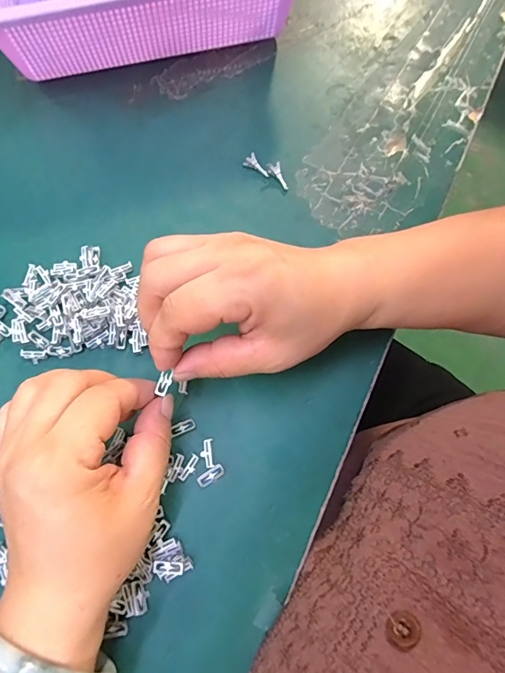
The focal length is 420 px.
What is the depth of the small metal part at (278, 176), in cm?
30.2
